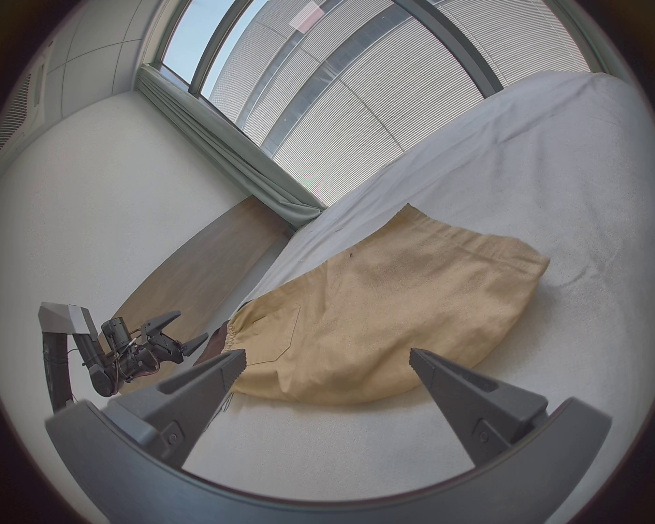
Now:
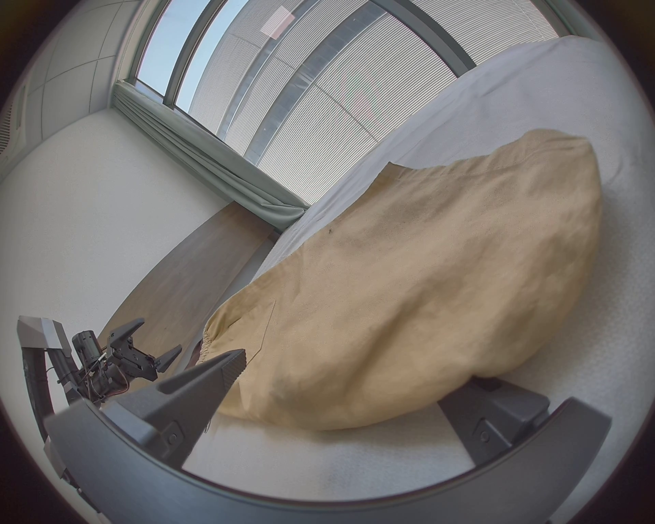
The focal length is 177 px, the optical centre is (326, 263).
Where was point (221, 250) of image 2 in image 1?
[238, 242]
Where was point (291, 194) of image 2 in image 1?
[308, 193]
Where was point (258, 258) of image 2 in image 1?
[272, 252]
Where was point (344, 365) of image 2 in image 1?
[363, 366]
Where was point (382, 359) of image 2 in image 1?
[384, 366]
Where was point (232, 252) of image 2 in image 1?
[248, 245]
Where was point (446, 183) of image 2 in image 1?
[446, 248]
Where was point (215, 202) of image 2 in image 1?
[234, 194]
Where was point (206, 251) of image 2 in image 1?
[223, 242]
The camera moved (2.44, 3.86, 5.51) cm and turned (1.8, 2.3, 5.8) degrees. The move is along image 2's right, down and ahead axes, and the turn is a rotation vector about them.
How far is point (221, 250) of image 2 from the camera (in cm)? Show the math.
Same point in image 1: (238, 242)
Lens distortion: too large to triangulate
Estimated depth ≈ 100.1 cm
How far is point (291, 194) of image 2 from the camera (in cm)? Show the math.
Same point in image 1: (308, 193)
Lens distortion: small
With the camera's turn undone = (308, 193) rotated by (-1.8, -2.3, -5.8) degrees = (294, 201)
Parallax in y = 201 − 194 = 7 px, too small to triangulate
Estimated depth ≈ 115.0 cm
